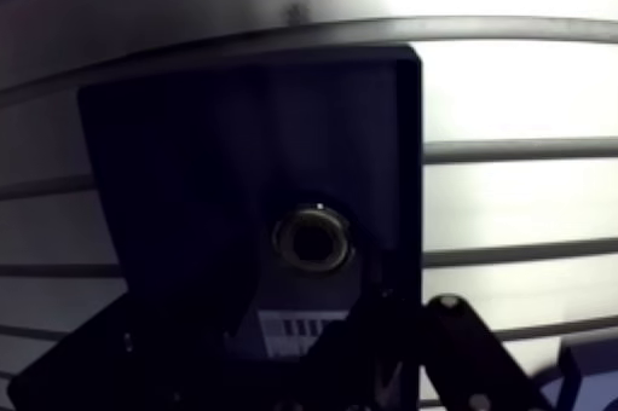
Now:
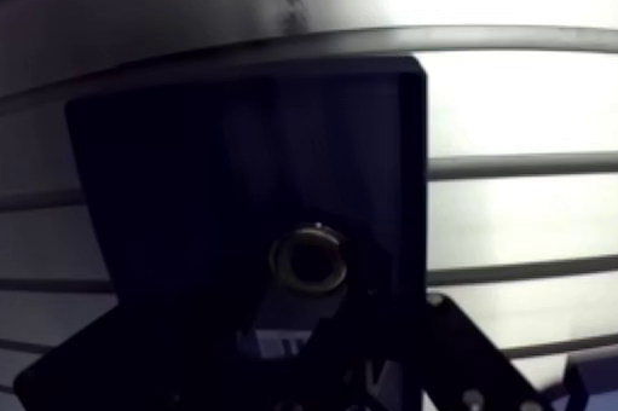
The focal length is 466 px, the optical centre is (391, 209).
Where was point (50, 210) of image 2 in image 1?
[59, 196]
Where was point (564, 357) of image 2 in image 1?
[557, 340]
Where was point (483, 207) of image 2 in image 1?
[476, 190]
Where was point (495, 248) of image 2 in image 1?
[487, 231]
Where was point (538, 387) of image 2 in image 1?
[531, 371]
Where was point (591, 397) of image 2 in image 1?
[585, 378]
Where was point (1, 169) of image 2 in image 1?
[12, 157]
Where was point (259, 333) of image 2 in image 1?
[261, 314]
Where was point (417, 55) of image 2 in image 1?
[414, 43]
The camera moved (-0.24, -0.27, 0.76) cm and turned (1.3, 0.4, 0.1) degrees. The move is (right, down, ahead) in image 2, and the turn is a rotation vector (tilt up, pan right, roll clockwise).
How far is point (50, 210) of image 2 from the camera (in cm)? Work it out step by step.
In image 1: (59, 196)
Lens distortion: too large to triangulate
Depth by eye ≈ 18.1 cm
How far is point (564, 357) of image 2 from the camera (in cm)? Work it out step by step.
In image 1: (557, 340)
Lens distortion: too large to triangulate
Depth by eye ≈ 22.2 cm
